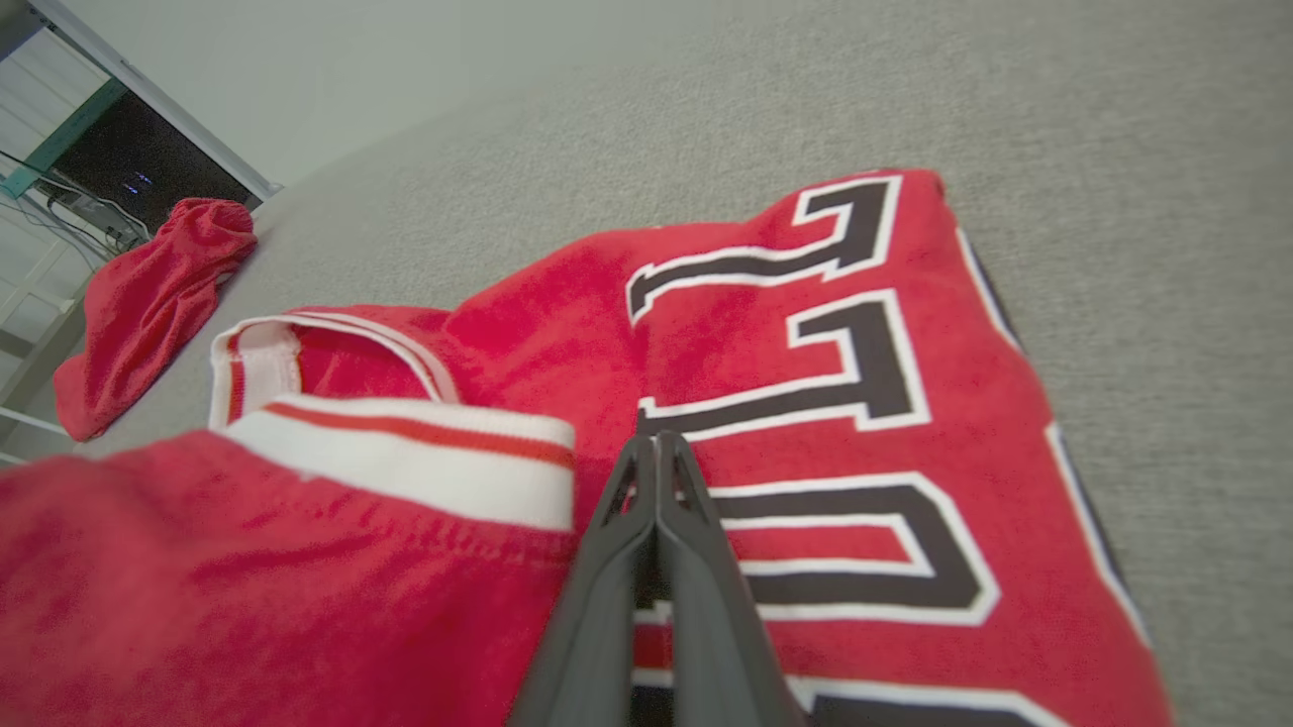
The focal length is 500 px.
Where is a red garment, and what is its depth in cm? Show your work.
Pixel: (150, 294)
Opposite edges: (98, 270), (183, 343)
Apparent size = √((183 - 98)² + (343 - 270)²) = 112 px
True size ≈ 7.8 cm
Distance = focal length × true size / apparent size = 500 × 7.8 / 112 = 34.8 cm
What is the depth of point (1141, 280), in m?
0.10
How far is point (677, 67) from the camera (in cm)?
24.9
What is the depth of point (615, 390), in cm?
12.9
